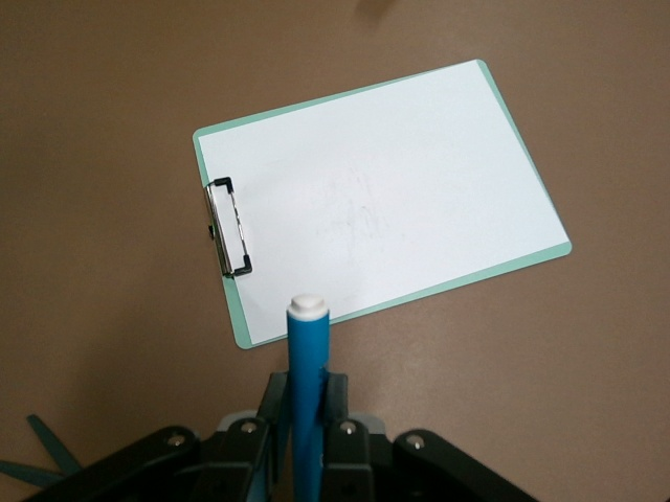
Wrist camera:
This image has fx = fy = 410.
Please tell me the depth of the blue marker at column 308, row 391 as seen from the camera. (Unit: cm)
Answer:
16 cm
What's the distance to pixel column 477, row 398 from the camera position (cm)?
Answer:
33 cm
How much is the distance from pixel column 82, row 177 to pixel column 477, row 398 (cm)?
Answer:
42 cm
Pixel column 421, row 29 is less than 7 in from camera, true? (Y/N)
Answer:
N
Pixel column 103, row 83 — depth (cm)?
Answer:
42 cm
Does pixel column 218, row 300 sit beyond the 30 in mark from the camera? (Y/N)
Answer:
N
